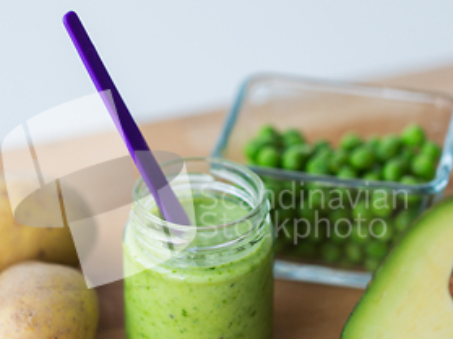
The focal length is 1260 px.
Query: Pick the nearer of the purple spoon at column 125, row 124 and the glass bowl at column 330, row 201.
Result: the purple spoon
